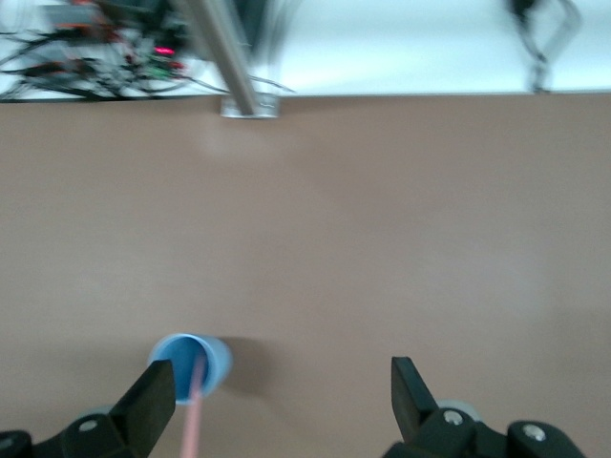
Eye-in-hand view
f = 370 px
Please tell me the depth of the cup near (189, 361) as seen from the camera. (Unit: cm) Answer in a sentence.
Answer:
The photo places the cup near (189, 361) at a depth of 49.6 centimeters.
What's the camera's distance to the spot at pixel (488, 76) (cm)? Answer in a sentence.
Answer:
The spot at pixel (488, 76) lies at roughly 58.6 centimeters from the camera.
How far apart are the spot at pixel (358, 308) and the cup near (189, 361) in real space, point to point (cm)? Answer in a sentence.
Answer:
Taking depth into account, the spot at pixel (358, 308) and the cup near (189, 361) are 24.3 centimeters apart.
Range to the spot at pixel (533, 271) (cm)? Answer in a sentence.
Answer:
The distance between the lens and the spot at pixel (533, 271) is 51.6 centimeters.
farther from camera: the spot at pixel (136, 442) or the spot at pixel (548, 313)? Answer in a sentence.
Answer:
Of the spot at pixel (136, 442) and the spot at pixel (548, 313), the one farther from the camera is the spot at pixel (548, 313).
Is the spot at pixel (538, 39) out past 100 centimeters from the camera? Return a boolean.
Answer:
false
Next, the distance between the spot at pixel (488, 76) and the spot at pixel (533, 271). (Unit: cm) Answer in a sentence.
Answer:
Between the spot at pixel (488, 76) and the spot at pixel (533, 271), the distance is 31.3 centimeters.
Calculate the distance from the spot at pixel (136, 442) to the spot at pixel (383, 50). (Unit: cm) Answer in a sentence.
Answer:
The real-world distance between the spot at pixel (136, 442) and the spot at pixel (383, 50) is approximately 64.5 centimeters.
